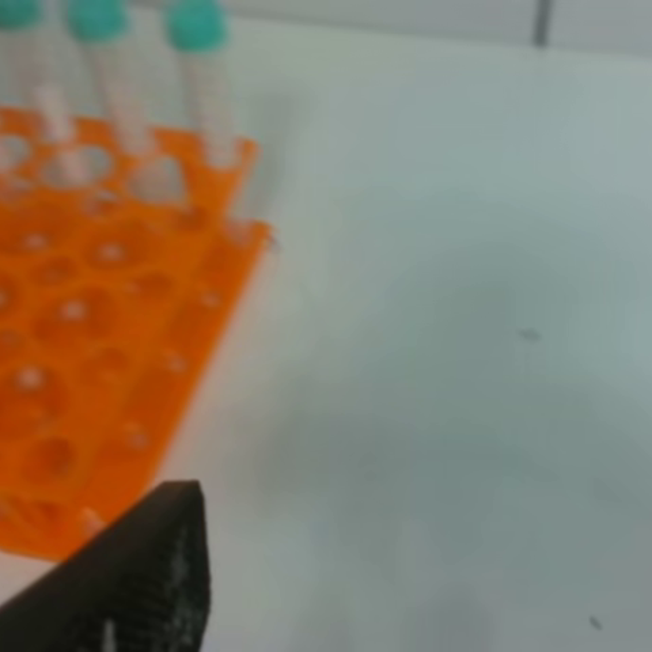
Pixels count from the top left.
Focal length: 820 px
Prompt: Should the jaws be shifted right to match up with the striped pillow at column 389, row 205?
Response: This photo doesn't show any striped pillow.

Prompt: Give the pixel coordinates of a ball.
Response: I can't answer that: there isn't a ball in the photo.

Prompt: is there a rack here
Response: yes

